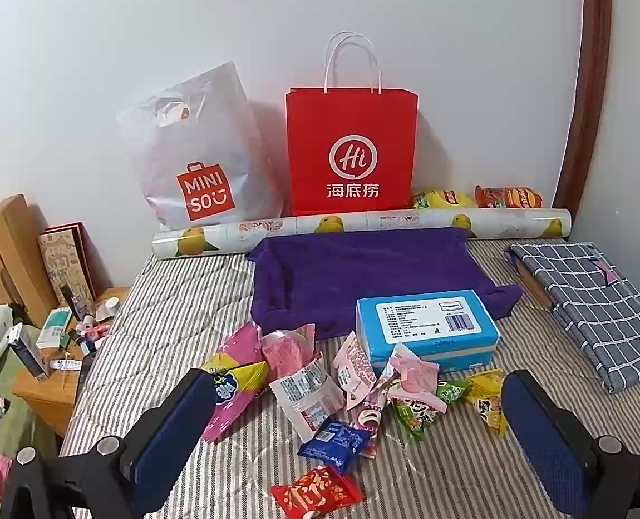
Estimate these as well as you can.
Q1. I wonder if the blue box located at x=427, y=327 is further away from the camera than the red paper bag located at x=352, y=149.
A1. no

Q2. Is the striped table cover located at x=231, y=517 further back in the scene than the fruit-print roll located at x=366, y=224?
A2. no

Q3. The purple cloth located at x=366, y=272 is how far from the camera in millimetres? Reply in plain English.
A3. About 544 mm from the camera.

